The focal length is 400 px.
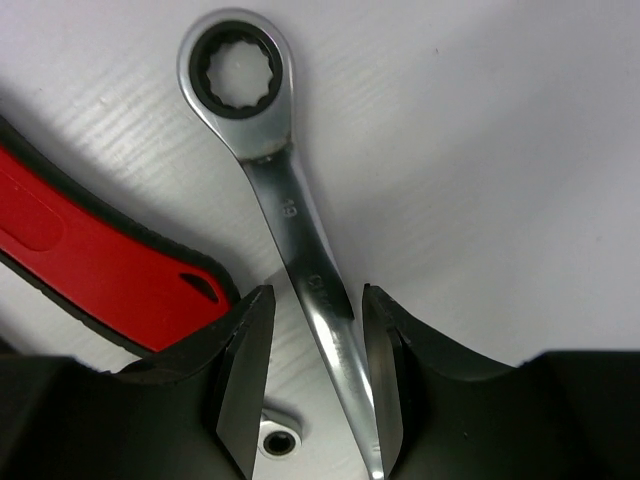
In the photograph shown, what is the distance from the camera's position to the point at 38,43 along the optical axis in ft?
0.40

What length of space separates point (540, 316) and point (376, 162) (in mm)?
94

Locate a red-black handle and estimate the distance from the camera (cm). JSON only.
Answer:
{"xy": [80, 249], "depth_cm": 12.1}

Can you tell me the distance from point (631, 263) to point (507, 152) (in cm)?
7.2

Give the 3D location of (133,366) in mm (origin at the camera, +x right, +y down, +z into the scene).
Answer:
(-35, 25, 75)

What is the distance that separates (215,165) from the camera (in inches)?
5.28

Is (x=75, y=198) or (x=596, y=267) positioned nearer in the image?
(x=75, y=198)

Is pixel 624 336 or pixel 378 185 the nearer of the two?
pixel 378 185

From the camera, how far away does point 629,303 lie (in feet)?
0.53

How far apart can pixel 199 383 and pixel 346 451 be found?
5.26 inches

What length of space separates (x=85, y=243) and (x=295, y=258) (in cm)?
6.6

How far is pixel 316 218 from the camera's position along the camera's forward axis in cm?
13.4

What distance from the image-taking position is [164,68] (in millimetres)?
125

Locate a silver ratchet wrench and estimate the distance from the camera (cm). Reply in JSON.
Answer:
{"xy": [290, 215], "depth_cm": 13.0}

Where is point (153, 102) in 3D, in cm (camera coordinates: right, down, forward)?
(-5.3, -4.4, 12.7)

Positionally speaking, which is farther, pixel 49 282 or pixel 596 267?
pixel 596 267

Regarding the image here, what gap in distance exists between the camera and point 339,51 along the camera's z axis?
12.7cm

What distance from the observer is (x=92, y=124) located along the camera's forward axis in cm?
12.8

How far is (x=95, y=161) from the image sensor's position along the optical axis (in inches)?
5.16
